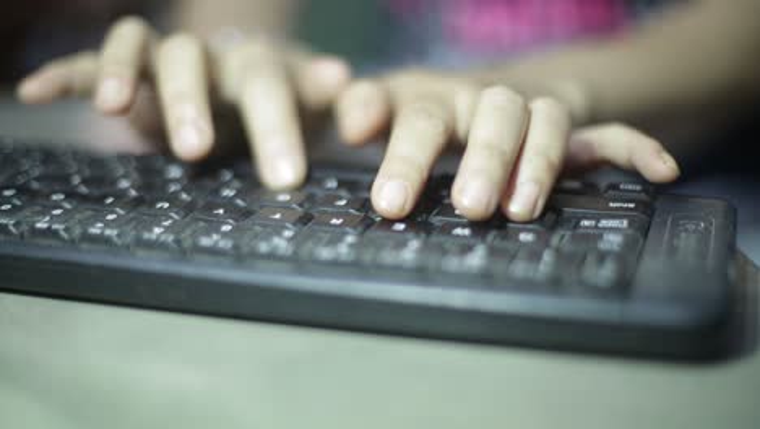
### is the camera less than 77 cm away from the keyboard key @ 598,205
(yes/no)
Yes.

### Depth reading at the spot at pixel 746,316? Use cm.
32.0

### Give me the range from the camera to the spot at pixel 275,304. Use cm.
32.5

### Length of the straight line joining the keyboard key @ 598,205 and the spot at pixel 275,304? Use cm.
10.6

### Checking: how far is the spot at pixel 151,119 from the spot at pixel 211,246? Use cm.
21.1

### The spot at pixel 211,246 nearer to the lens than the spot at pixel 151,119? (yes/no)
Yes.

